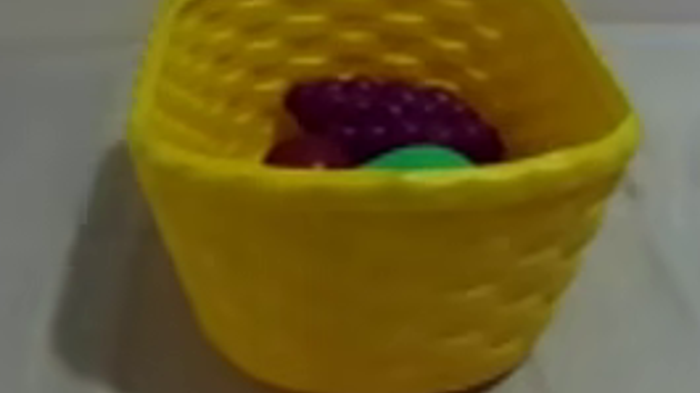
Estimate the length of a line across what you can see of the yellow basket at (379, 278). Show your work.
Real size ~ 16.6 cm
Edge pixels: (136, 163), (614, 183)
Size in the image = sqrt((614 - 136)**2 + (183 - 163)**2) = 478 px
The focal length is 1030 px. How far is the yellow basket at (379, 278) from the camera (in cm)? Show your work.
Distance from the camera = focal length * real size / size in the image = 1030 * 16.6 / 478 = 35.8 cm
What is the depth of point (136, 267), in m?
0.48
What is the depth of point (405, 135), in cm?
48.2
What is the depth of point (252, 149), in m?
0.51
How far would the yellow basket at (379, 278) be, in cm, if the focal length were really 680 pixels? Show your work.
Distance from the camera = focal length * real size / size in the image = 680 * 16.6 / 478 = 23.6 cm
